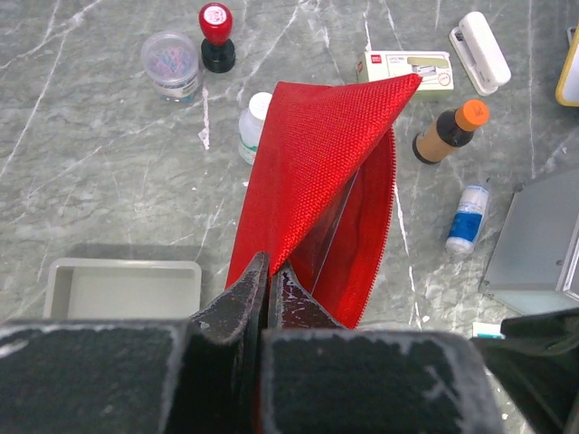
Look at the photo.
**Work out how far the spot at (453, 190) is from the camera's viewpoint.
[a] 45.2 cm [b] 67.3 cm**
a

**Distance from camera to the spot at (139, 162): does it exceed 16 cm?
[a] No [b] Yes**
b

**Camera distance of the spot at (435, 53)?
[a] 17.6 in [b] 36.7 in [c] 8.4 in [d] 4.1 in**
a

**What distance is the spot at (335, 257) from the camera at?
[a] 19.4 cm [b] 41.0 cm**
a

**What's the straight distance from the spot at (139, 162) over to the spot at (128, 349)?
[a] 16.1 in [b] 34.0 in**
a

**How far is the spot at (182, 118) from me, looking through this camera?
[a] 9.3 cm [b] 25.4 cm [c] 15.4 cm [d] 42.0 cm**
d

